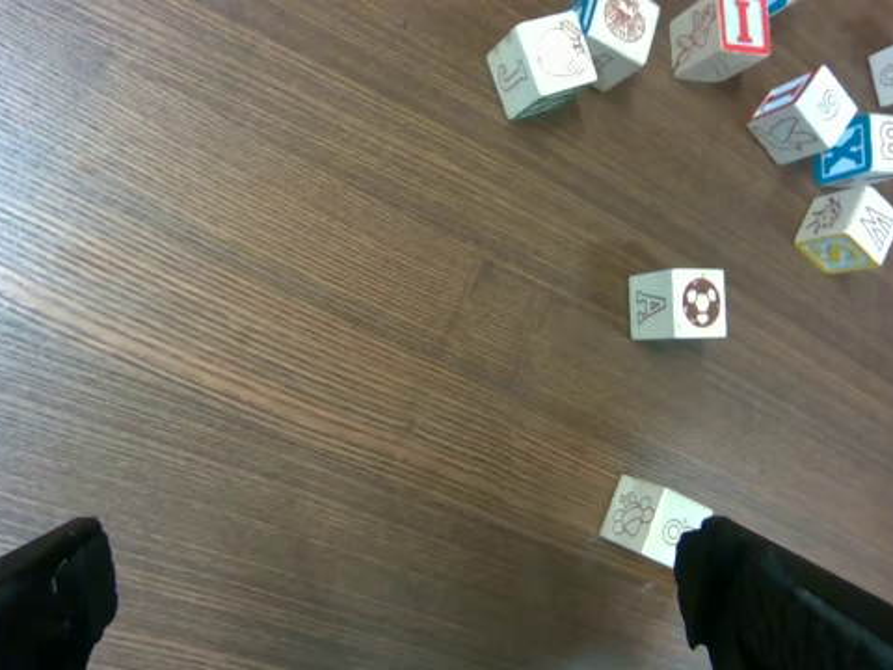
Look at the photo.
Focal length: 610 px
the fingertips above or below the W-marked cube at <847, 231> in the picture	below
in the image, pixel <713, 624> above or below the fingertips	below
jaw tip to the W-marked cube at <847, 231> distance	309 millimeters
